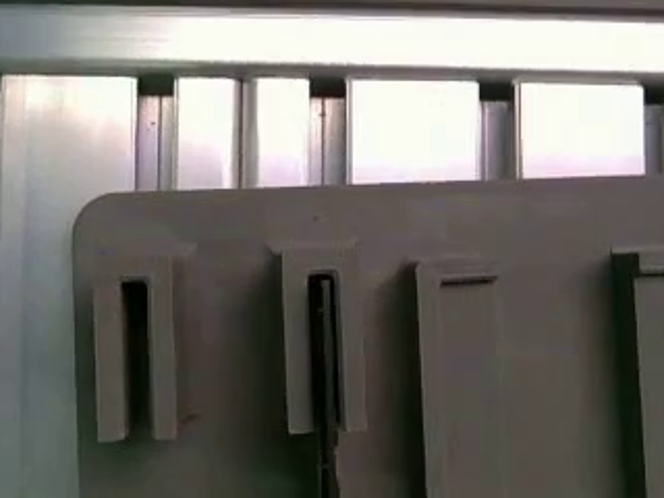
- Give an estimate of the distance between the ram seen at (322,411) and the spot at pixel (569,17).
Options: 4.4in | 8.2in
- 4.4in
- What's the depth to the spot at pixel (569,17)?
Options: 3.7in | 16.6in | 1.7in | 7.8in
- 7.8in
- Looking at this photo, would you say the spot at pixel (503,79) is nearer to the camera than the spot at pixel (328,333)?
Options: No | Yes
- No
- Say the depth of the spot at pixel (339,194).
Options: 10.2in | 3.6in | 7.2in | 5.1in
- 7.2in
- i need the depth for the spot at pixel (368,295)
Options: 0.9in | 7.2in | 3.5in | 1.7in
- 7.2in
